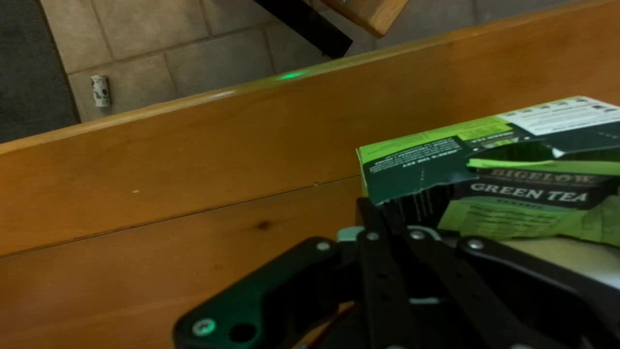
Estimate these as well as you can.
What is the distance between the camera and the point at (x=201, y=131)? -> Depth: 10.6 inches.
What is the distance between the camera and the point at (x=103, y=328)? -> Depth: 12.6 inches.
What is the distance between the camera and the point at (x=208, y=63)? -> Depth: 43.7 inches.
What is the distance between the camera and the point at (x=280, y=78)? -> Depth: 10.4 inches.
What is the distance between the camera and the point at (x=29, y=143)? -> Depth: 10.9 inches.
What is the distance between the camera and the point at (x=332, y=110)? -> Depth: 10.5 inches.
